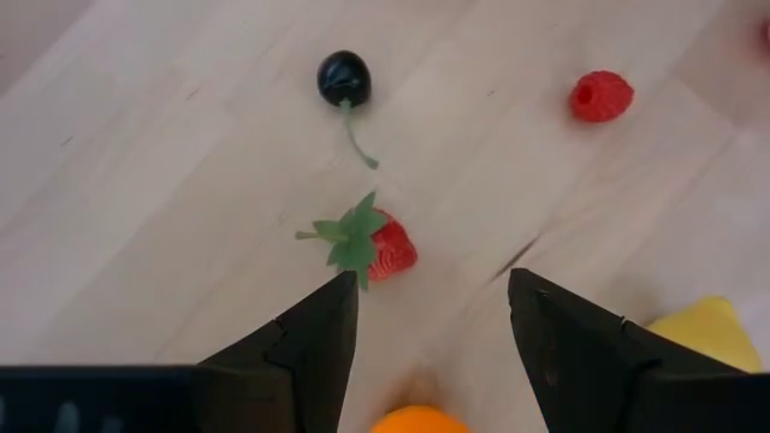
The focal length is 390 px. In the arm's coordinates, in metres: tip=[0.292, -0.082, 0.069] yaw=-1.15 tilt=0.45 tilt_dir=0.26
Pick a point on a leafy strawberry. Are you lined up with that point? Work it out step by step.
Leafy strawberry: pixel (383, 245)
Going straight down, the gripper lands at: (398, 276)
Offset right in the picture ≈ -0.008 m
Offset up in the picture ≈ 0.014 m
Picture right, in the arm's axes = (cos(yaw), sin(yaw)) = (cos(-1.15), sin(-1.15)) = (0.408, -0.913)
Picture up, in the arm's axes = (-sin(yaw), cos(yaw)) = (0.913, 0.408)
Move = offset right × picture right + offset up × picture up = -0.008 × (0.408, -0.913) + 0.014 × (0.913, 0.408) = (0.010, 0.013) m
Target = tip + move = (0.292, -0.082) + (0.010, 0.013) = (0.302, -0.069) m
Length of the move = √(0.010² + 0.013²) = 0.016 m
Lined up (within 0.02 m)? 0.016 < 0.02, so yes
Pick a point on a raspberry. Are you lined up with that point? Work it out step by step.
Raspberry: pixel (600, 94)
Going straight down, the gripper lands at: (398, 276)
Offset right in the picture ≈ 0.090 m
Offset up in the picture ≈ 0.081 m
Picture right, in the arm's axes = (cos(yaw), sin(yaw)) = (cos(-1.15), sin(-1.15)) = (0.408, -0.913)
Picture up, in the arm's axes = (-sin(yaw), cos(yaw)) = (0.913, 0.408)
Move = offset right × picture right + offset up × picture up = 0.090 × (0.408, -0.913) + 0.081 × (0.913, 0.408) = (0.111, -0.049) m
Target = tip + move = (0.292, -0.082) + (0.111, -0.049) = (0.403, -0.131) m
Length of the move = √(0.111² + (-0.049)²) = 0.121 m
Lined up (within 0.02 m)? 0.121 ≥ 0.02, so no
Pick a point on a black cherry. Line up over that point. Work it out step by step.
Black cherry: pixel (345, 77)
Going straight down, the gripper lands at: (398, 276)
Offset right in the picture ≈ -0.024 m
Offset up in the picture ≈ 0.088 m
Picture right, in the arm's axes = (cos(yaw), sin(yaw)) = (cos(-1.15), sin(-1.15)) = (0.408, -0.913)
Picture up, in the arm's axes = (-sin(yaw), cos(yaw)) = (0.913, 0.408)
Move = offset right × picture right + offset up × picture up = -0.024 × (0.408, -0.913) + 0.088 × (0.913, 0.408) = (0.071, 0.058) m
Target = tip + move = (0.292, -0.082) + (0.071, 0.058) = (0.363, -0.024) m
Length of the move = √(0.071² + 0.058²) = 0.092 m
Lined up before moving (within 0.02 m)? 0.092 ≥ 0.02, so no
